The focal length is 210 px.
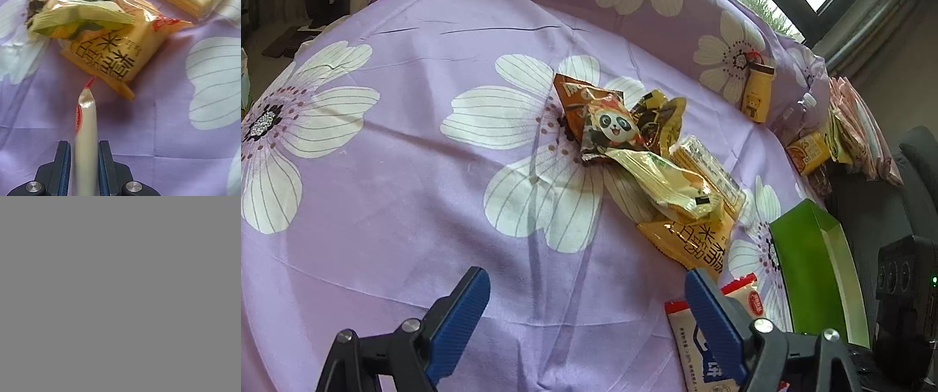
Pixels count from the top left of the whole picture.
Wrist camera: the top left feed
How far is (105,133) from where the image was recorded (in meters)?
0.160

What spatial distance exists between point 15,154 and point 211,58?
19.2 centimetres

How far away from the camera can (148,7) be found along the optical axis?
0.161 m

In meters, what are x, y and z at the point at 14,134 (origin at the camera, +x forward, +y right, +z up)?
(0.181, -0.101, -0.036)

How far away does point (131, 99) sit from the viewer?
0.155 m

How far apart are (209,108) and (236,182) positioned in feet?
0.189

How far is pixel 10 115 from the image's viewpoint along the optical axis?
190 millimetres

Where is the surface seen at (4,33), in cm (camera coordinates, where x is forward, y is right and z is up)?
(23.9, -15.4, 8.8)

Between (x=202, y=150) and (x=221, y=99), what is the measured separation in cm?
4.0

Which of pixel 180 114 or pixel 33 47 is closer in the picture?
pixel 180 114

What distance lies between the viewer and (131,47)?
5.68 inches

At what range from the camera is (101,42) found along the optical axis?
0.158 m

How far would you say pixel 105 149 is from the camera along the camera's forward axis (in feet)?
0.351

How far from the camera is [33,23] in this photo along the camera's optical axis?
128 millimetres

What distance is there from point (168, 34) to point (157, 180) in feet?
0.367

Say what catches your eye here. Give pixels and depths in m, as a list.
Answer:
- white snack packet (85,159): 0.110 m
- purple flowered cloth (170,139): 0.145 m
- orange packet (114,50): 0.150 m
- pale yellow packet (83,13): 0.140 m

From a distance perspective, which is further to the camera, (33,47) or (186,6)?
(33,47)

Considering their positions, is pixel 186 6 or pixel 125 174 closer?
pixel 125 174
